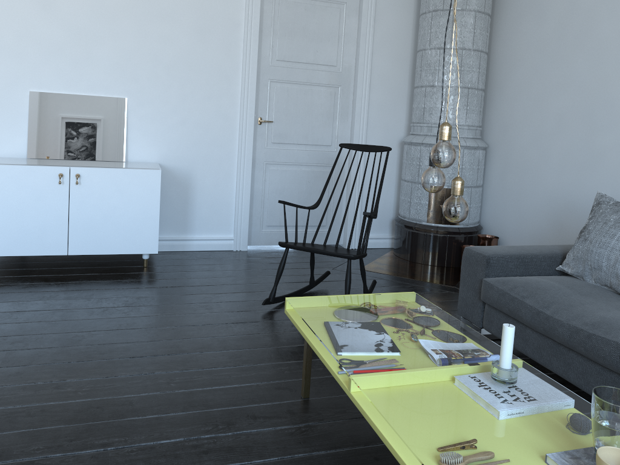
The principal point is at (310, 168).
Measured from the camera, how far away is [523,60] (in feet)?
14.1

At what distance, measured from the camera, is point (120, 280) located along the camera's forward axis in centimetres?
359

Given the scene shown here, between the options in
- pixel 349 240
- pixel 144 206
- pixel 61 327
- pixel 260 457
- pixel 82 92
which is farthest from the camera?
pixel 82 92

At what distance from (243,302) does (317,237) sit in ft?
5.55

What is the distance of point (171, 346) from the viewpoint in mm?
2592

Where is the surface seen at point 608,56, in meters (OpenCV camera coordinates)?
(1.98, -0.75, 3.53)

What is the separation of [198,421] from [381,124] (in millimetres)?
3438

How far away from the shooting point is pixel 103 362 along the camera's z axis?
93.7 inches

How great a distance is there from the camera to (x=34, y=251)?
361 cm

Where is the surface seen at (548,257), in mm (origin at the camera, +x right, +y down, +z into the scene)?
(1331, 495, 2978)

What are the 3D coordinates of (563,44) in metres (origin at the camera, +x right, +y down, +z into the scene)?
(1.86, -0.91, 3.91)

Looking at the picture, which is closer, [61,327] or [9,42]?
[61,327]

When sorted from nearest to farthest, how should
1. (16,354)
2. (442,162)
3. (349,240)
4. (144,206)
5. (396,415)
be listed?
(442,162) → (16,354) → (349,240) → (144,206) → (396,415)

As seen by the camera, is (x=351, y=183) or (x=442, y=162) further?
(x=351, y=183)

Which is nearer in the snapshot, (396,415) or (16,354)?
(16,354)

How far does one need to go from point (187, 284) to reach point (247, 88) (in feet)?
5.70

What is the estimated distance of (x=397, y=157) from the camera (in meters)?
5.02

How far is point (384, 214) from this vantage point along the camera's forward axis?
16.5ft

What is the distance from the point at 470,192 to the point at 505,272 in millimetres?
1663

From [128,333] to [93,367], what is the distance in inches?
15.3

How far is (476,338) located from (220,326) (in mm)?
9160

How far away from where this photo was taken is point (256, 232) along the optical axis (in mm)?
4716

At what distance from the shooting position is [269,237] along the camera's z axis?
4.76 m
